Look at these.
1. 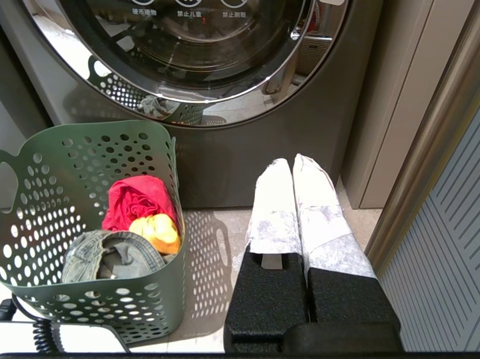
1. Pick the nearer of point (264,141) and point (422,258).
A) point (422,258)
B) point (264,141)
A
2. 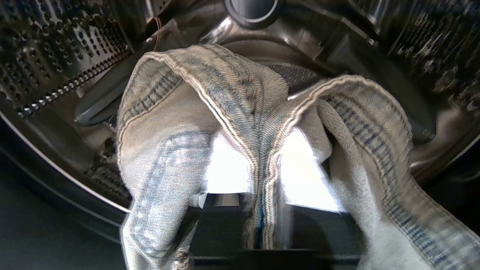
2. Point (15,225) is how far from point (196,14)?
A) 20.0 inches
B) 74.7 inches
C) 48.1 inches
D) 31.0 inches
A
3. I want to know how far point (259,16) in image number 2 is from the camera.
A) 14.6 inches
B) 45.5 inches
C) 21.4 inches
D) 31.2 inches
C
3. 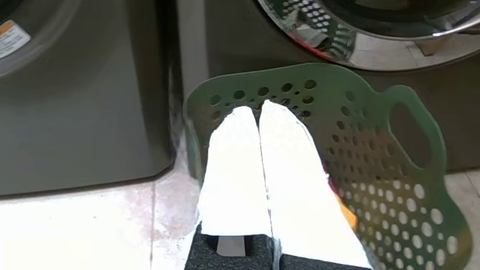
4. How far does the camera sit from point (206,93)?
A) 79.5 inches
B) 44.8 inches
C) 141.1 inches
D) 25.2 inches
D
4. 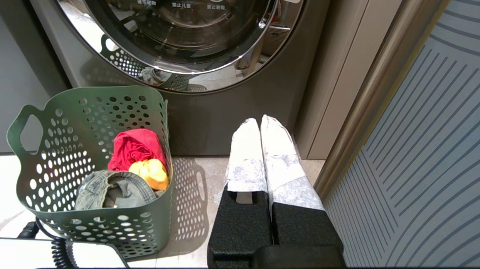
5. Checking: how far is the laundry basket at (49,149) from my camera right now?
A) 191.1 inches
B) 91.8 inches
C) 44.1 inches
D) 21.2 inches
D
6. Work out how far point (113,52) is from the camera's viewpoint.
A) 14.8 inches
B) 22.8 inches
B
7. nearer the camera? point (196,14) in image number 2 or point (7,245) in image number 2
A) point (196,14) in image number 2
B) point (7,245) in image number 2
B
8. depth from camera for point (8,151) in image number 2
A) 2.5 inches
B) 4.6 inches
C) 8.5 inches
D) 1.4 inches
C
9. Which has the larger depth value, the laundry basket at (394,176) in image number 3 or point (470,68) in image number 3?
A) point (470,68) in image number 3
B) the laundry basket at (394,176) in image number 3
A
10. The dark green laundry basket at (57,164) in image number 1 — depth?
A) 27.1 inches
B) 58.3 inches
A
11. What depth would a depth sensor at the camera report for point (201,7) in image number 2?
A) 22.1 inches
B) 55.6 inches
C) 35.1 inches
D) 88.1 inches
A
